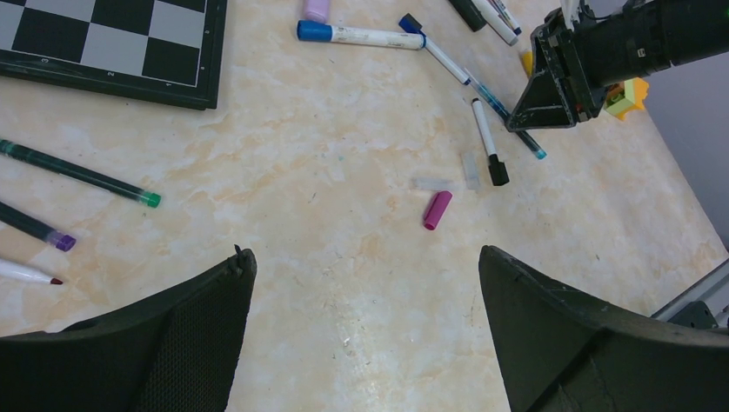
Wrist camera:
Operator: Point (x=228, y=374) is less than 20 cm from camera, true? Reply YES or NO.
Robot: YES.
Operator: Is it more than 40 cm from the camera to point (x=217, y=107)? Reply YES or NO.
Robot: NO.
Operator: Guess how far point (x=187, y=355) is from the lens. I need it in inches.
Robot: Point (x=187, y=355) sits about 3.6 in away.
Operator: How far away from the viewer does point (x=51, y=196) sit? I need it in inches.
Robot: 9.4 in, roughly.
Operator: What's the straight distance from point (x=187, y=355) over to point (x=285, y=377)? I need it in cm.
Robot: I'd say 18.2 cm.
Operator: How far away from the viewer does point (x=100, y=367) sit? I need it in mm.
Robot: 63 mm.
